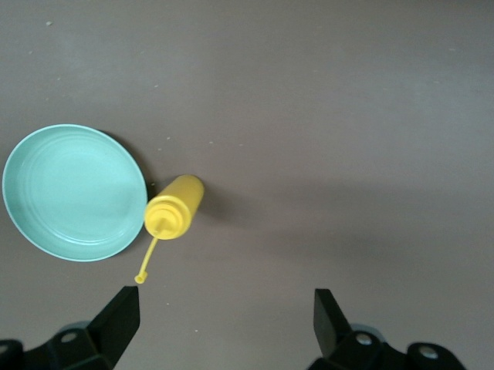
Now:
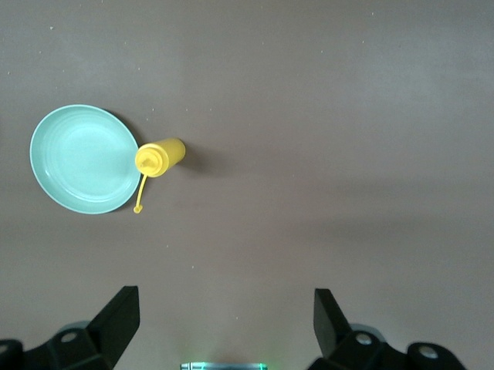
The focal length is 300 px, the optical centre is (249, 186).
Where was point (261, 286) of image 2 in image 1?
[277, 358]
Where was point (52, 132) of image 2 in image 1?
[35, 155]
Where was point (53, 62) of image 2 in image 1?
[46, 66]
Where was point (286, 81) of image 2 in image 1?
[338, 119]
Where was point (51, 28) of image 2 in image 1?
[48, 23]
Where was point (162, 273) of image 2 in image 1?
[158, 335]
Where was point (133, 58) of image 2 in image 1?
[150, 72]
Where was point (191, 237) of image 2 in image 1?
[198, 295]
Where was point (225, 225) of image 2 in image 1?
[242, 284]
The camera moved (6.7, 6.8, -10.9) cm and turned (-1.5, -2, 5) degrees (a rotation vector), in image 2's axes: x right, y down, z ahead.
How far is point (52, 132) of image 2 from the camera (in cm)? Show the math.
In image 1: (35, 155)
Lens distortion: small
Without the rotation = (35, 155) rotated by (1.5, 2, -5) degrees = (48, 166)
Disparity in y = 166 - 132 = 34 px
Pixels from centre = 166 - 186 = -20 px
Depth = (focal length * move down - pixels from centre * move ahead) / disparity = (300 * 6.8 - (-20) * (-10.9)) / 34 = (2040 - 218) / 34 = 1822 / 34 = 53.6 cm
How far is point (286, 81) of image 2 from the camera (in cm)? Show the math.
In image 1: (338, 119)
Lens distortion: small
Without the rotation = (338, 119) rotated by (1.5, 2, -5) degrees = (343, 102)
Disparity in x = 343 - 286 = 57 px
Pixels from centre = 343 - 249 = 94 px
Depth = (focal length * move right - pixels from centre * move ahead) / disparity = (300 * 6.7 - 94 * (-10.9)) / 57 = (2010 - (-1024.6)) / 57 = 3034.6 / 57 = 53.2 cm
